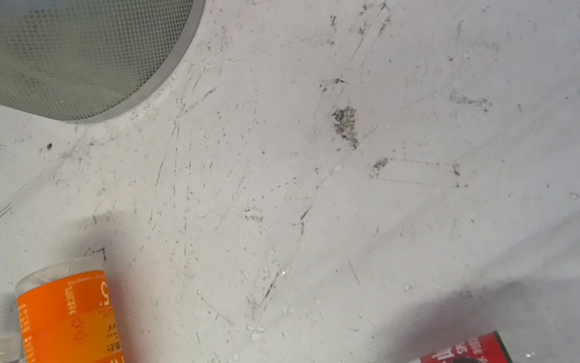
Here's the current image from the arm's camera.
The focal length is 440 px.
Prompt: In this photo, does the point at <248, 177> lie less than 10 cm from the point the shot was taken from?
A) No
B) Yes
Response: A

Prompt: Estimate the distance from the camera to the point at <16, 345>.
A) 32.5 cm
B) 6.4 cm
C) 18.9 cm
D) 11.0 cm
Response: A

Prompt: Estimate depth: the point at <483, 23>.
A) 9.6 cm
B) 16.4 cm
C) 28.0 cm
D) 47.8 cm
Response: C

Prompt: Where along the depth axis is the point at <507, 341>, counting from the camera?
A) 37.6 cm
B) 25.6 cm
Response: B

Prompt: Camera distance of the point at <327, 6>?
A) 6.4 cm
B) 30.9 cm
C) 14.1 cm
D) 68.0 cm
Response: B

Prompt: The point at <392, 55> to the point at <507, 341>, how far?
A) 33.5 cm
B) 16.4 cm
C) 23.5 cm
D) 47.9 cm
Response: B

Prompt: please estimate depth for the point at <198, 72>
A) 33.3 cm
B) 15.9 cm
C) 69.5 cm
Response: A

